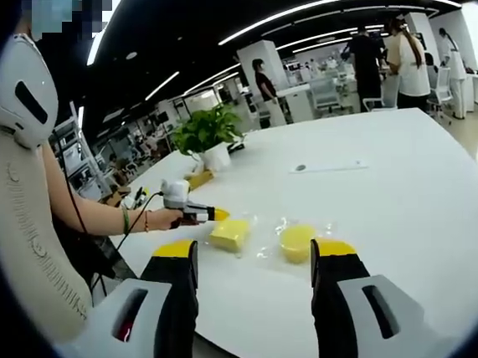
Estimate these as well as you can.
> Next, the distance between the green plant located at x=208, y=129 and the small yellow box located at x=229, y=234. Answer in millimetres.
About 546 millimetres.
> What's the minimum gripper opening that fits around the white pot? Answer in millimetres.
About 135 millimetres.
> Please check if the green plant's width goes beyond 300 millimetres. True or false?
False.
> Roughly how long would you say the green plant is? Answer in millimetres.
About 357 millimetres.
